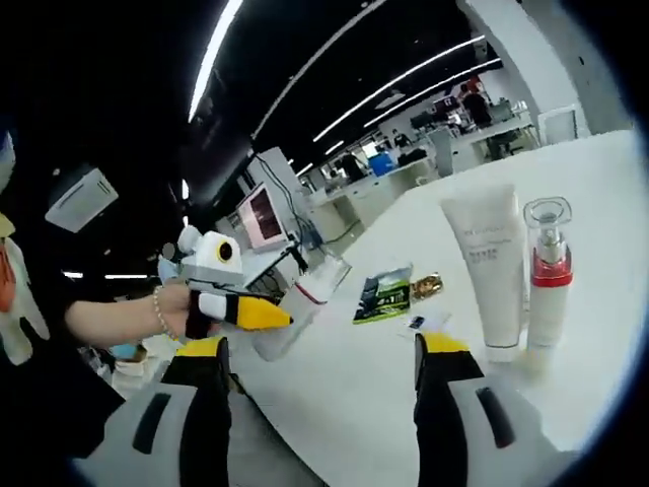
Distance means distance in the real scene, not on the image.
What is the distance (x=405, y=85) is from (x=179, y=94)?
513.2 centimetres

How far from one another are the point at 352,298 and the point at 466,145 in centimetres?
220.7

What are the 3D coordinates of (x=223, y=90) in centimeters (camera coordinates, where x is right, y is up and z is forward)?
(-31.4, 49.1, 50.4)

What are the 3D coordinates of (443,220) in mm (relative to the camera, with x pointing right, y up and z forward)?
(351, 68, 545)

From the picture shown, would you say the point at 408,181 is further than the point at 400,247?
Yes

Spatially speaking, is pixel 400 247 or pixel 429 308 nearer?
pixel 429 308

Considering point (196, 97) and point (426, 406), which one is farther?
point (196, 97)

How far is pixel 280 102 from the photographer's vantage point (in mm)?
3045

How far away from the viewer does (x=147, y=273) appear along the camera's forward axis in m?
4.051

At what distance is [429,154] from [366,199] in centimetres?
108.0

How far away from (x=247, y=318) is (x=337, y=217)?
3.953m

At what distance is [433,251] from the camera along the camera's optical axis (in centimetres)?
44.3

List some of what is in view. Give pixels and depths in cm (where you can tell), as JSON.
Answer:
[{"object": "red band", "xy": [548, 274]}, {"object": "white table", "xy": [355, 406], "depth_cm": 21.4}, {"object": "white tube", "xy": [487, 269], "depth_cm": 12.7}]

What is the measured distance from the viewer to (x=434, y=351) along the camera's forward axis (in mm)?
83

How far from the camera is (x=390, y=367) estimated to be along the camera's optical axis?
245mm

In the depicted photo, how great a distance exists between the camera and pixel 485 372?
0.150m

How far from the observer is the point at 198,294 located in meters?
0.211

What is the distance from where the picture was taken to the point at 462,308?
10.03 inches
